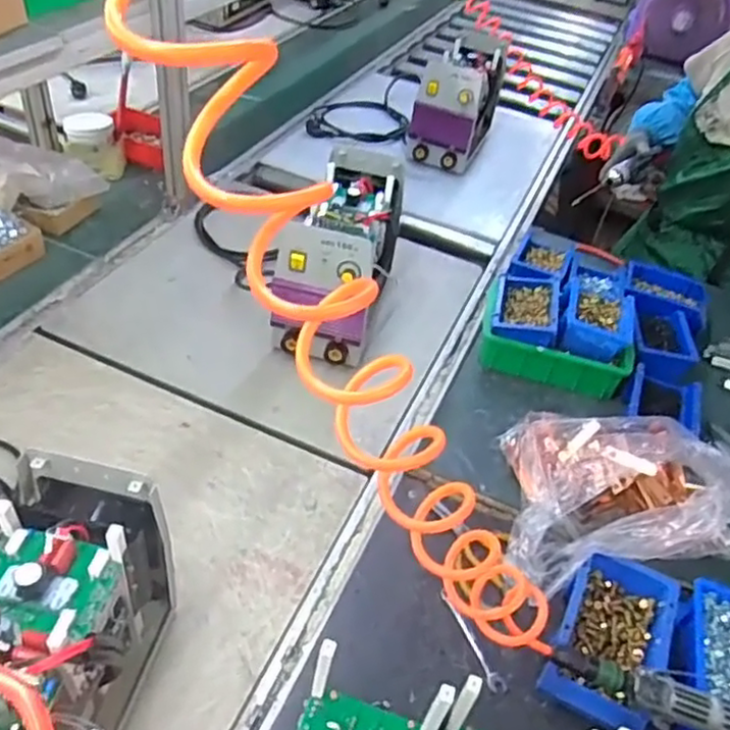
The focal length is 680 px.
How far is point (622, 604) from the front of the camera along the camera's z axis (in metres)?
0.806

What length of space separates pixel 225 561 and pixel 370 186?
25.22 inches

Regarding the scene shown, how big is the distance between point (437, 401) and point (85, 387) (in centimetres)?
53.6

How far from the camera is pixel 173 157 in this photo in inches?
51.25

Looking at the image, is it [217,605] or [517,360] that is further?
[517,360]

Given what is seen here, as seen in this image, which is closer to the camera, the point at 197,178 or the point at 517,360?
the point at 197,178

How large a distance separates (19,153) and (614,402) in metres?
1.085

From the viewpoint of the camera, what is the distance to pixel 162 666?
0.742m

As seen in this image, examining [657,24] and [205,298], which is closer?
[205,298]

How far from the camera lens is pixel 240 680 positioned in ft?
2.438

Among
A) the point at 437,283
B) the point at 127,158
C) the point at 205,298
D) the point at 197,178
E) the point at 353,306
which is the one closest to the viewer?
the point at 197,178

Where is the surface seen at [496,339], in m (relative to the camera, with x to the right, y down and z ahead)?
(0.205, -0.041, 1.066)

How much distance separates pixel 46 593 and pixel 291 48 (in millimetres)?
2095

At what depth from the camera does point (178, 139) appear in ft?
4.184

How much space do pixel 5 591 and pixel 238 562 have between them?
11.90 inches

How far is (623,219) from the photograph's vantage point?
2.375 meters

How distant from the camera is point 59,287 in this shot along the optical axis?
1166 millimetres

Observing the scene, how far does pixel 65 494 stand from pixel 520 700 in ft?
1.738

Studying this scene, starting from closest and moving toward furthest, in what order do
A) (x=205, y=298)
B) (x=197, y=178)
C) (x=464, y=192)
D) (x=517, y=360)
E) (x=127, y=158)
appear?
(x=197, y=178)
(x=517, y=360)
(x=205, y=298)
(x=127, y=158)
(x=464, y=192)

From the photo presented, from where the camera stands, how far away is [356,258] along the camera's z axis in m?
0.977

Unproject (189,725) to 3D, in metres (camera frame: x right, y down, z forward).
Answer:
(-0.182, 0.373, 0.706)

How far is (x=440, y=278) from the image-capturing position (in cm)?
132.6

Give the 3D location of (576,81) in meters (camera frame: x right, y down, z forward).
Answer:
(0.663, -0.889, 2.141)
